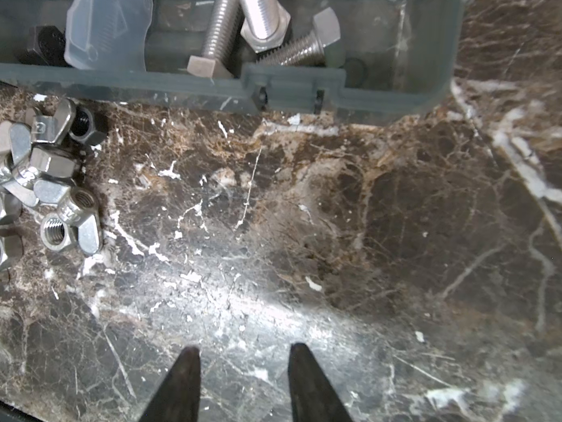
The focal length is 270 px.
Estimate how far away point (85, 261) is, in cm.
18.9
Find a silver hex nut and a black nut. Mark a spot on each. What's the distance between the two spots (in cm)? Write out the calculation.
Silver hex nut: pixel (1, 244), depth ~ 18.9 cm
Black nut: pixel (88, 132), depth ~ 17.0 cm
Difference in the image plane ~ 9.8 cm
Depth difference = 18.9 - 17.0 = 1.9 cm
Distance = sqrt(difference in the image plane**2 + depth difference**2) = sqrt(9.8**2 + 1.9**2) = 10.0 cm
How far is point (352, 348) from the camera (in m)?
0.149
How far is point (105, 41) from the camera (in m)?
0.134
